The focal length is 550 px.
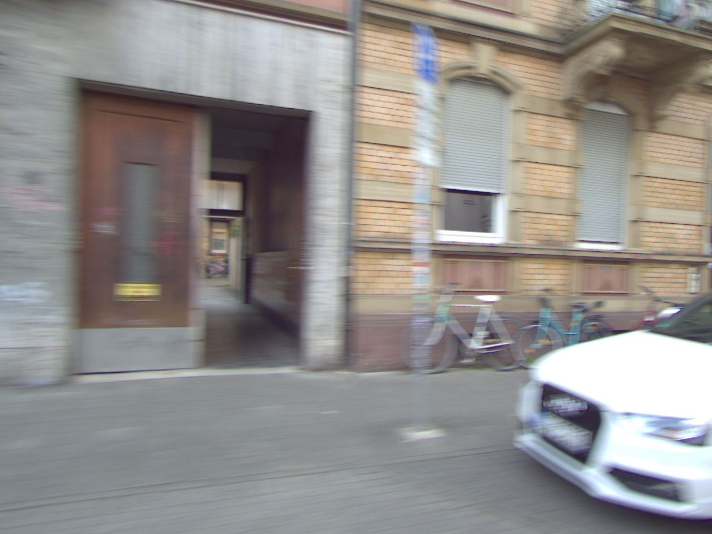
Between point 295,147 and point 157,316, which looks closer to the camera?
point 157,316

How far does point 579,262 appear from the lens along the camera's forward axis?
25.6ft

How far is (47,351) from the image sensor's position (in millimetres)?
5981

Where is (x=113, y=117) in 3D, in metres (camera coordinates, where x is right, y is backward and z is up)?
(-2.61, -6.37, 1.57)

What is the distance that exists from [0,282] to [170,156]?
6.72 ft

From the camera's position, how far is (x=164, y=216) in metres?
6.64

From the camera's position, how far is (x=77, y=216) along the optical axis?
629 cm

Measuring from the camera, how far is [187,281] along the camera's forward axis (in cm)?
667

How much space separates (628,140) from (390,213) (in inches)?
162

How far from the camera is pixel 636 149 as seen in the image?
318 inches

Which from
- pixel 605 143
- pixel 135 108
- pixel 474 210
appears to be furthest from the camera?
pixel 474 210

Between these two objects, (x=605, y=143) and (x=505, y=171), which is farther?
(x=605, y=143)

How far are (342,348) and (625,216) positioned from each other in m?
4.89

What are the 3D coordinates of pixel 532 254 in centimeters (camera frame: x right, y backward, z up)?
(250, -758, 17)

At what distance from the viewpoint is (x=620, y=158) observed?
321 inches

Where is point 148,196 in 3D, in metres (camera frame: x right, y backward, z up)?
(-2.33, -6.58, 0.76)

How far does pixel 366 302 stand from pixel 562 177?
3381mm

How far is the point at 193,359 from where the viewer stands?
6717 mm

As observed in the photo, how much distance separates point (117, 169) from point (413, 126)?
3606 mm

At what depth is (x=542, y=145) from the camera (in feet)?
24.8

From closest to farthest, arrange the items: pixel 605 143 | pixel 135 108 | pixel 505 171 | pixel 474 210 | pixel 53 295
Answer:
1. pixel 53 295
2. pixel 135 108
3. pixel 505 171
4. pixel 605 143
5. pixel 474 210

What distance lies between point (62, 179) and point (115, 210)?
0.60 meters

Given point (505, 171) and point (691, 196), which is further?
point (691, 196)
